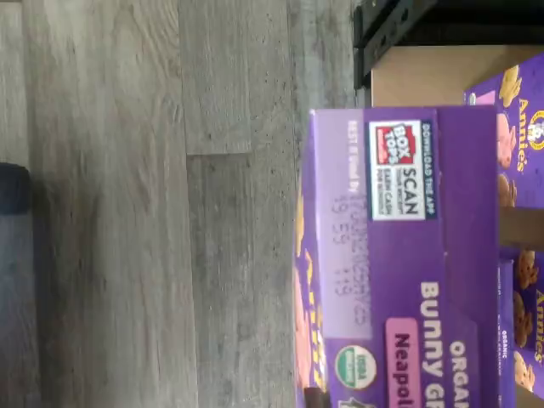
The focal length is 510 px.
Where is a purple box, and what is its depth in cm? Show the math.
Location: (514, 91)
Endpoints: (504, 72), (504, 205)
Span in the image = 205 - 72 = 133 px
Physical span: about 13.2 cm
Distance = focal length * physical span / span in the image = 510 * 13.2 / 133 = 50.6 cm
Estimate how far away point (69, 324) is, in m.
0.656
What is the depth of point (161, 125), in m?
0.665
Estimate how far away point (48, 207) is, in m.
0.655
